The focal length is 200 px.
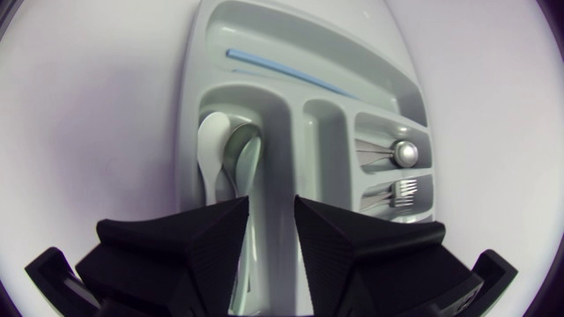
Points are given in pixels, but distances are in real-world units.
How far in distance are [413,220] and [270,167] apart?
23.2 centimetres

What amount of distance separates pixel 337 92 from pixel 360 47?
61 millimetres

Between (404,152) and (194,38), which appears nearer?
(194,38)

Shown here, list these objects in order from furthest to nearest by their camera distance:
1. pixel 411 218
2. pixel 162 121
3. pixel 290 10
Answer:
1. pixel 411 218
2. pixel 290 10
3. pixel 162 121

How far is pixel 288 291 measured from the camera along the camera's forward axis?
11.4 centimetres

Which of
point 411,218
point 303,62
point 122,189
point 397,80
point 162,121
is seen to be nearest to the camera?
point 122,189

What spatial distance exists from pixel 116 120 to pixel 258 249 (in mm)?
137

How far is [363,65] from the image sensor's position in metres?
0.223

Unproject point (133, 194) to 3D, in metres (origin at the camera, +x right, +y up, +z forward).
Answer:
(-0.089, -0.029, 0.103)

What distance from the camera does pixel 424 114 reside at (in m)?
0.267

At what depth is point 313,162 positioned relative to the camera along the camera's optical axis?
0.166 metres

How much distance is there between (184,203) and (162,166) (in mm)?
40

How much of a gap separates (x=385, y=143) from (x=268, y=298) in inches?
9.83

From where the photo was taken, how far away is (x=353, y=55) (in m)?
0.204

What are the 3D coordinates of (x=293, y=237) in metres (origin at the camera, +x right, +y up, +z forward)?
(0.012, -0.055, 0.116)

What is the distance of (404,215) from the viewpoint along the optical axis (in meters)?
0.223

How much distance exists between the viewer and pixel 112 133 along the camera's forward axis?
99mm

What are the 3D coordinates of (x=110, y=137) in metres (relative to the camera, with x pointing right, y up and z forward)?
(-0.106, 0.007, 0.098)

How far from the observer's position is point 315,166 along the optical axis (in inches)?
6.50

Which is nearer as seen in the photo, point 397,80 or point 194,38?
point 194,38

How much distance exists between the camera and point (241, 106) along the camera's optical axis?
13.7 centimetres

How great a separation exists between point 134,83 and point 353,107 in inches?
6.69

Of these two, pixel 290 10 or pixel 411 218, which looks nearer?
pixel 290 10
